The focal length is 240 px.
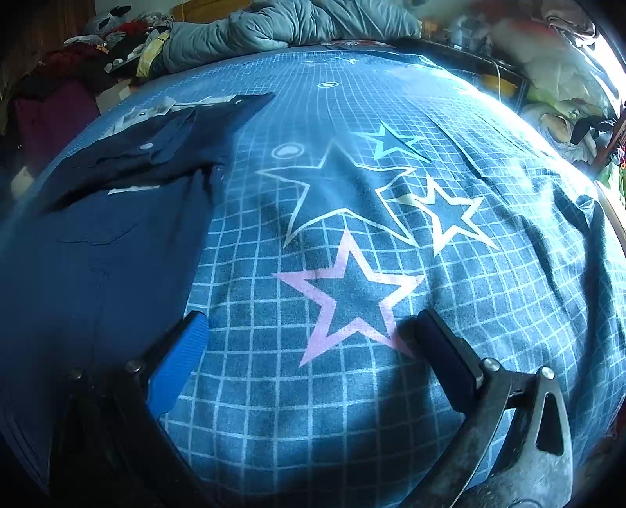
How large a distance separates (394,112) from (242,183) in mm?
204

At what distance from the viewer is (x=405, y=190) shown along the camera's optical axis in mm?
155

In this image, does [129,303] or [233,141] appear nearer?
[129,303]

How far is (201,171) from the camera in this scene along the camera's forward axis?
0.583 feet

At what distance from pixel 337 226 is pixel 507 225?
0.422ft

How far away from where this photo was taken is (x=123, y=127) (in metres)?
0.330

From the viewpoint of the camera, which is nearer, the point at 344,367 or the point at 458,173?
the point at 344,367

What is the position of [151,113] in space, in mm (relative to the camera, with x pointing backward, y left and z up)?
(-337, 315, 273)

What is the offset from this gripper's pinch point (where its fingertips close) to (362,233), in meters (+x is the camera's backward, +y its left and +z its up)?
(-0.006, -0.028, 0.047)

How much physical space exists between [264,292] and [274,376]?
4.2 centimetres

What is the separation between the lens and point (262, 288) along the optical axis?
4.68 inches

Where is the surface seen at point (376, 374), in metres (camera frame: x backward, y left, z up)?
(-0.090, -0.028, -0.053)

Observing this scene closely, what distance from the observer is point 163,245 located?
13.5 centimetres

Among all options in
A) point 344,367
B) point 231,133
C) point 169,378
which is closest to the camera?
point 169,378

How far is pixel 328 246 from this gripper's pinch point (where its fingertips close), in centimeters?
4.0

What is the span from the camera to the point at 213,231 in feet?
0.476

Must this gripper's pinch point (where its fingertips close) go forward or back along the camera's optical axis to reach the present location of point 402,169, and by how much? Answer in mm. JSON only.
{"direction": "forward", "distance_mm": 41}

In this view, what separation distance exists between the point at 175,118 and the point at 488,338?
376 mm

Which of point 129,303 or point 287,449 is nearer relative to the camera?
point 287,449

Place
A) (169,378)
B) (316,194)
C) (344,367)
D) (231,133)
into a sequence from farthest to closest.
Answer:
(231,133)
(316,194)
(344,367)
(169,378)

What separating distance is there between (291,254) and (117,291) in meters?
0.113

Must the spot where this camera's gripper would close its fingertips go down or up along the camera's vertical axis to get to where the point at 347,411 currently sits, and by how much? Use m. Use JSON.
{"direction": "down", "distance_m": 0.028}

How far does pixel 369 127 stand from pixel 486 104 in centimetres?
31.1

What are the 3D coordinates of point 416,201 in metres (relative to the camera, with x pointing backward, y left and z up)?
(-0.149, -0.071, 0.034)

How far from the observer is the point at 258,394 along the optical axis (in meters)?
0.087

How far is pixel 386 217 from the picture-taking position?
142 millimetres

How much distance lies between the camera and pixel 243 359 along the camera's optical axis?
0.319ft
